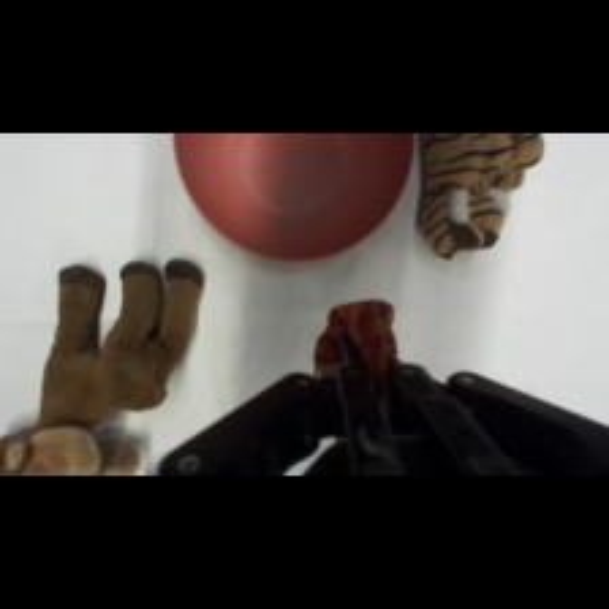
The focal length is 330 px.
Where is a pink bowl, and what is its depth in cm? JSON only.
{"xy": [286, 197], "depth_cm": 29.6}
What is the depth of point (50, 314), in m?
0.303
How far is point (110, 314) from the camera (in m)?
0.304
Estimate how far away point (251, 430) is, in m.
0.090
